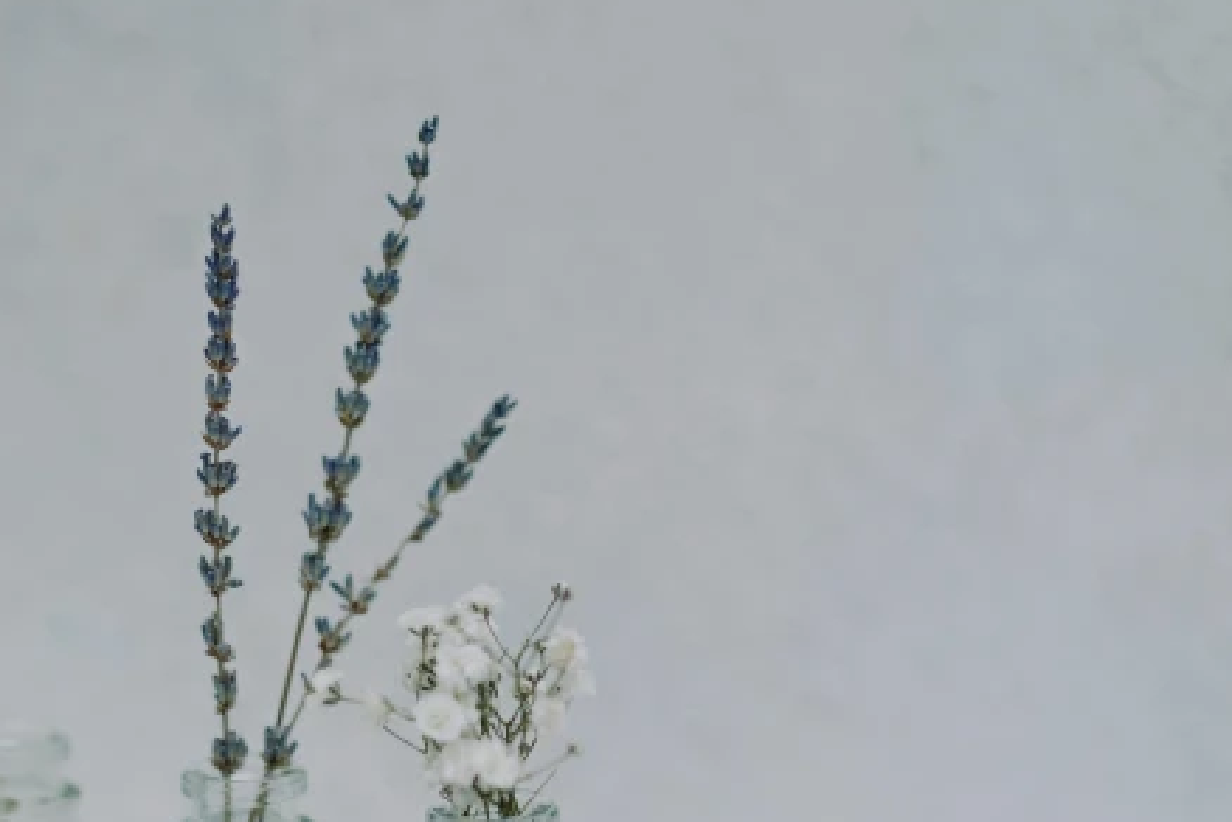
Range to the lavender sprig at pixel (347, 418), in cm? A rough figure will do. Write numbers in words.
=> sixty centimetres
